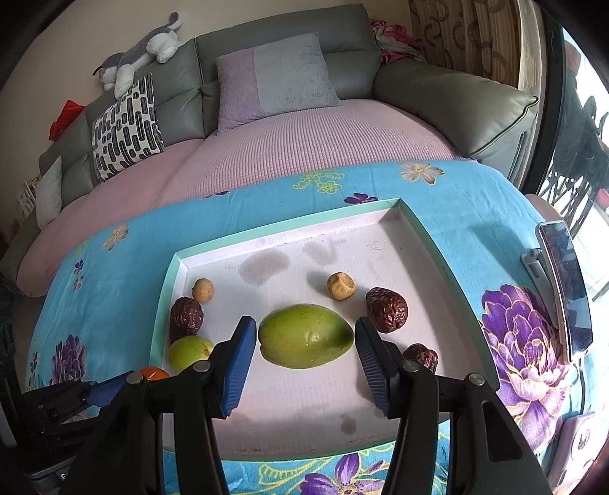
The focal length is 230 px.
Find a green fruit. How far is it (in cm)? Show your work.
Pixel: (299, 336)
Endpoints: (260, 343), (351, 327)
Size in pixels = √((351 − 260)² + (343 − 327)²) = 92 px
Actual size ≈ 4.7 cm
Depth = focal length × actual size / size in pixels = 230 × 4.7 / 92 = 11.8 cm
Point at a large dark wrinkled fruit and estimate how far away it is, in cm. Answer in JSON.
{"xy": [385, 306], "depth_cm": 17.6}
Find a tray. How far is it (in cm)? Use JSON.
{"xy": [320, 411], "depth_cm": 16.0}
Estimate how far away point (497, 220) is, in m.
0.243
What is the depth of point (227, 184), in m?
0.444
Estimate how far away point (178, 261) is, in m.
0.269
